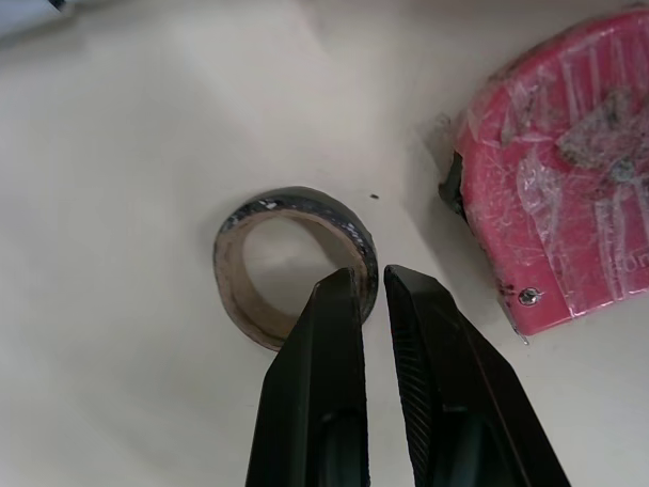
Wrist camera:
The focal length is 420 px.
What's the distance from my viewpoint to the pink tape measure near [587, 195]? Write numbers in words. eighty-one millimetres
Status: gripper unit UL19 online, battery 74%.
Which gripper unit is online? The gripper unit online is UL19.
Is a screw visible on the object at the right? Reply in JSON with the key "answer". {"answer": "yes"}
what is distance of the dark tape roll near [238, 293] to the camera
Write numbers in words. one hundred seven millimetres
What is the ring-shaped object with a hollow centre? A roll of tape
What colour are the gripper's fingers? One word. Black
